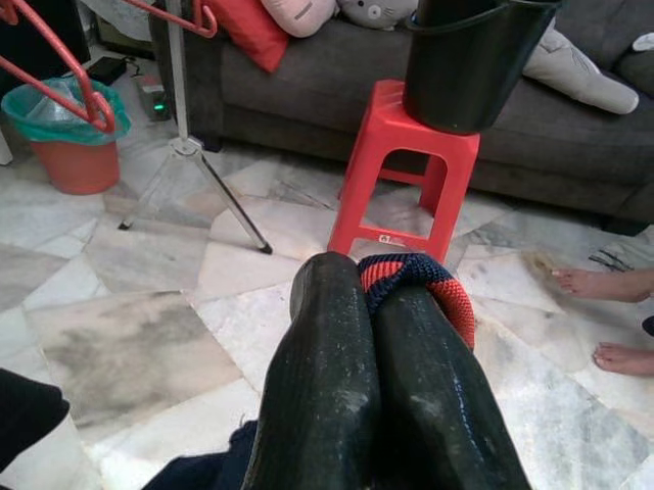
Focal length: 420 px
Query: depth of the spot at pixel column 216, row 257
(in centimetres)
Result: Depth: 110.3 centimetres.
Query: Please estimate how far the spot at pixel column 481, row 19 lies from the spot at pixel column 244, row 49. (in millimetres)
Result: It's about 685 millimetres.
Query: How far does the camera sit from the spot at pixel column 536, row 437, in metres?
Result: The spot at pixel column 536, row 437 sits about 0.904 metres away.
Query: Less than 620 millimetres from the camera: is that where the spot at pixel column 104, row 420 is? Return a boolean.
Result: false
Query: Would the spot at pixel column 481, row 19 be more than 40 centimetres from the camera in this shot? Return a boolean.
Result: true
